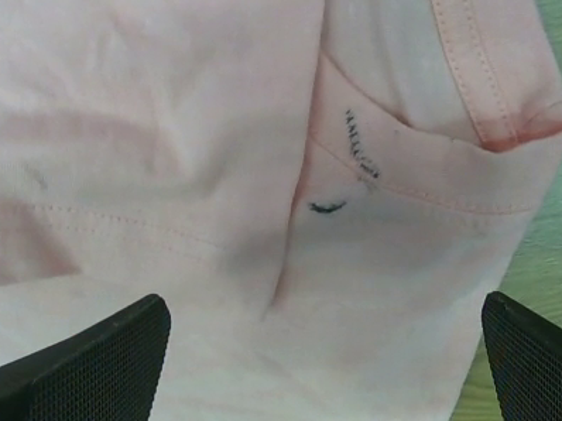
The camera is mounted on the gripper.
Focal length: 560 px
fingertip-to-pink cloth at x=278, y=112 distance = 6.3 cm
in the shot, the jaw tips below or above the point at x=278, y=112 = below
